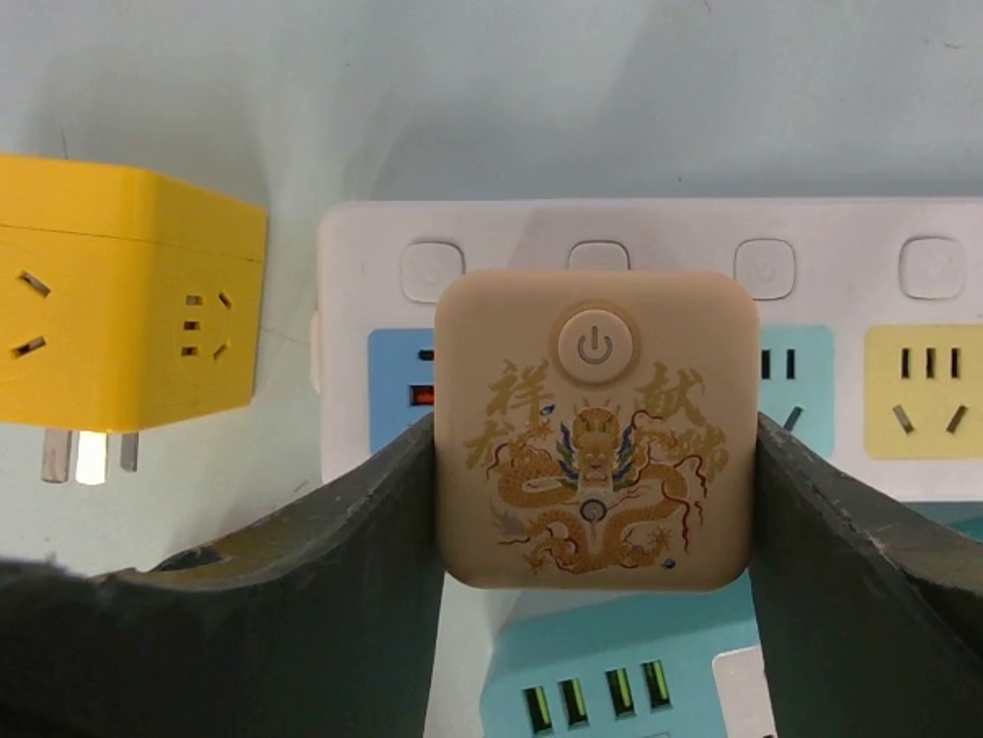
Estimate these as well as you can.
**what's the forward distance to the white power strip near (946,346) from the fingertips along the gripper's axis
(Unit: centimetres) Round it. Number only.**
3

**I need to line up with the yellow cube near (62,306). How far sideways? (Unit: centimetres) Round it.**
left 11

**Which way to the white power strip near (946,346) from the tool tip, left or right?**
right

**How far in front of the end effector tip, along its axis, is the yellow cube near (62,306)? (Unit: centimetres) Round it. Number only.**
2

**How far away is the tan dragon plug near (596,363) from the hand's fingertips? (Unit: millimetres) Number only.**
36

